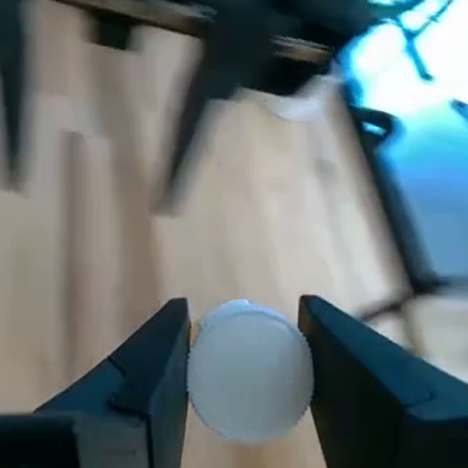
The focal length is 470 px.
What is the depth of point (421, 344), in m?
0.312
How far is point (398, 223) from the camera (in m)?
0.600
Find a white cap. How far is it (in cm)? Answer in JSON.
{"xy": [249, 360], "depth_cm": 8.9}
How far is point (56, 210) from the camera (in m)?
0.399
